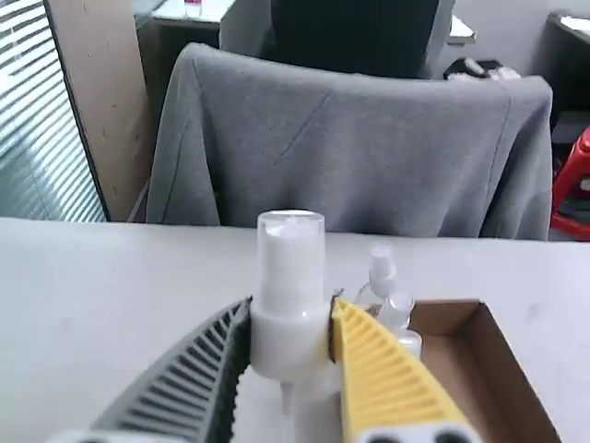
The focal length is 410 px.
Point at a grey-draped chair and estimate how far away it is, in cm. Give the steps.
Position in the image: (370, 138)
Opposite edges: (346, 232), (359, 74)
Apparent span = sqrt((359 - 346)**2 + (232 - 74)**2) = 159 px
True span ~ 21.3 cm
Distance = focal length * true span / apparent span = 410 * 21.3 / 159 = 54.9 cm
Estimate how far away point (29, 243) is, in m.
0.533
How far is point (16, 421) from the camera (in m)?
0.356
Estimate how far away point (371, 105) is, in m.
0.514
